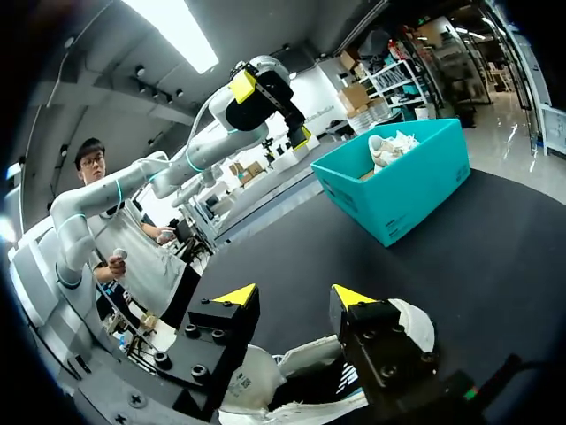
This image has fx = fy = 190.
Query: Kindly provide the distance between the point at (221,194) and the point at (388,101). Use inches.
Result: 172.8 inches
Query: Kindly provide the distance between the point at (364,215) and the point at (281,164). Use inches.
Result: 68.2 inches
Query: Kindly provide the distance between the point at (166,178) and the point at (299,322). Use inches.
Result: 23.1 inches
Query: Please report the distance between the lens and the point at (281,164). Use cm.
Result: 194.6 centimetres
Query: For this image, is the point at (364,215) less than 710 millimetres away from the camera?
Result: yes
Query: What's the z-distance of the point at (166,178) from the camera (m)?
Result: 0.509 metres
